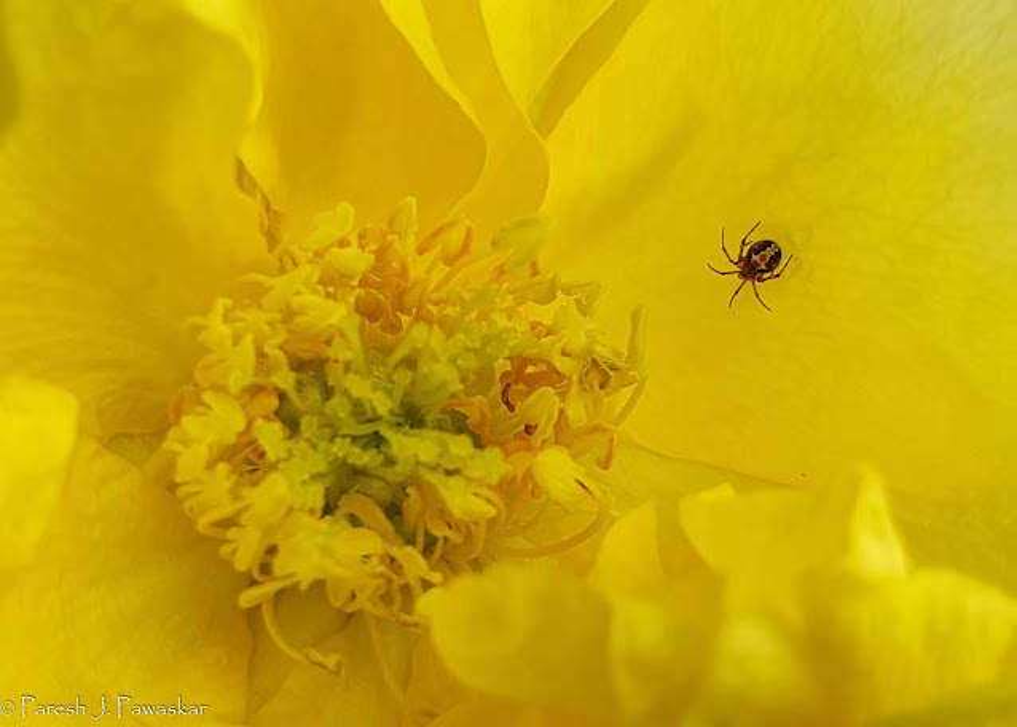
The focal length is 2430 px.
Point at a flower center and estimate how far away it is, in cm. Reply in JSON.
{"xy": [399, 412], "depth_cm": 10.6}
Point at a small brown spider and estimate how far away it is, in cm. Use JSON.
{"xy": [753, 263], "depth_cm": 11.3}
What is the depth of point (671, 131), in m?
0.11
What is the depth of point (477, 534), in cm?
10.8
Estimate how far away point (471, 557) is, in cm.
10.9
